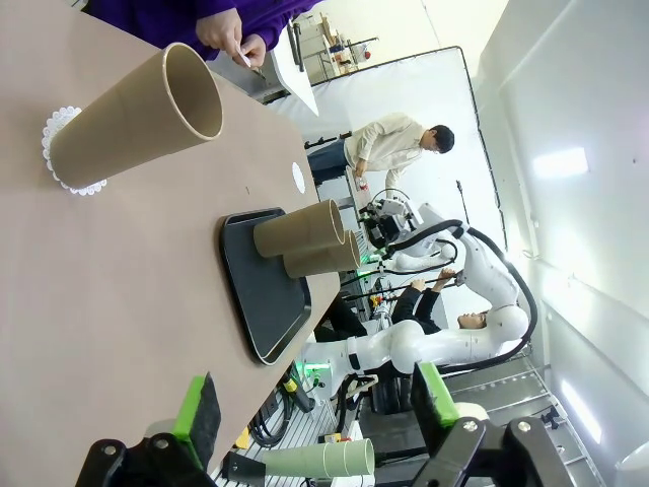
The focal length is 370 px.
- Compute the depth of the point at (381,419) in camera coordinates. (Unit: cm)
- Roughly 345.8 cm.
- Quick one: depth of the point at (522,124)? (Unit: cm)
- Roughly 325.7 cm.
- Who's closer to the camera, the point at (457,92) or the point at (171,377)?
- The point at (171,377).
